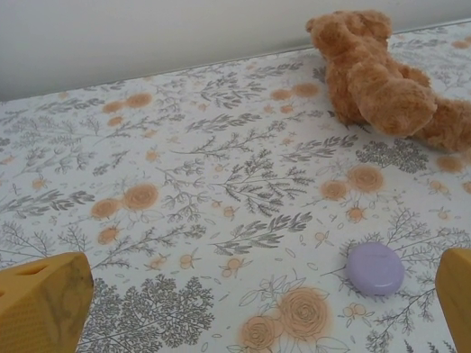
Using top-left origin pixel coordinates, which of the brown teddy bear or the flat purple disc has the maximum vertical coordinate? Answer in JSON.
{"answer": "the flat purple disc"}
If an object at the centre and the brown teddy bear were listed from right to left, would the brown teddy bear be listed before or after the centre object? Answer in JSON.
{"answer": "before"}
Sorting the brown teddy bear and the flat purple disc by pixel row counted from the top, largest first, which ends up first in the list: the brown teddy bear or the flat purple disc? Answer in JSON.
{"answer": "the flat purple disc"}
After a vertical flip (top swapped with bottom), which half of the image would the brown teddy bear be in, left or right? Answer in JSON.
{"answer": "right"}
